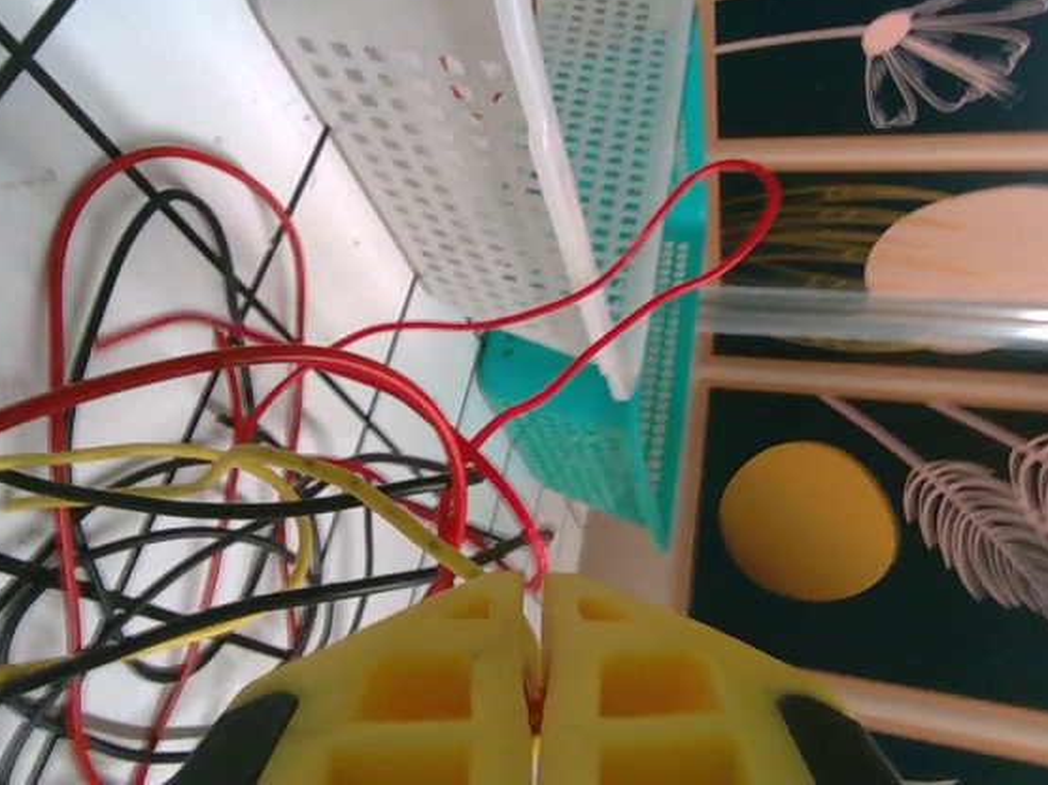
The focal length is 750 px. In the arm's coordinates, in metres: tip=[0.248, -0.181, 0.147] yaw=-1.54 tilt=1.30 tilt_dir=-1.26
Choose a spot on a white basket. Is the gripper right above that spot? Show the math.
White basket: pixel (503, 125)
Where the gripper would land: left of the image
Error right in the image ≈ 0.133 m
Error up in the image ≈ 0.070 m
Image right, in the arm's axes = (cos(yaw), sin(yaw)) = (cos(-1.54), sin(-1.54)) = (0.031, -1.000)
Image up, in the arm's axes = (-sin(yaw), cos(yaw)) = (1.000, 0.031)
Move = error right × image right + error up × image up = 0.133 × (0.031, -1.000) + 0.070 × (1.000, 0.031) = (0.074, -0.131) m
Target = tip + move = (0.248, -0.181) + (0.074, -0.131) = (0.322, -0.312) m
Distance to move = √(0.074² + (-0.131)²) = 0.150 m
Lined up (within 0.02 m)? 0.150 ≥ 0.02, so no
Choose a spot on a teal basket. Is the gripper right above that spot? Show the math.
Teal basket: pixel (608, 453)
Where the gripper would land: left of the image
Error right in the image ≈ 0.322 m
Error up in the image ≈ -0.096 m
Image right, in the arm's axes = (cos(yaw), sin(yaw)) = (cos(-1.54), sin(-1.54)) = (0.031, -1.000)
Image up, in the arm's axes = (-sin(yaw), cos(yaw)) = (1.000, 0.031)
Move = error right × image right + error up × image up = 0.322 × (0.031, -1.000) + (-0.096) × (1.000, 0.031) = (-0.086, -0.325) m
Target = tip + move = (0.248, -0.181) + (-0.086, -0.325) = (0.162, -0.506) m
Distance to move = √((-0.086)² + (-0.325)²) = 0.336 m
Lined up (within 0.02 m)? 0.336 ≥ 0.02, so no
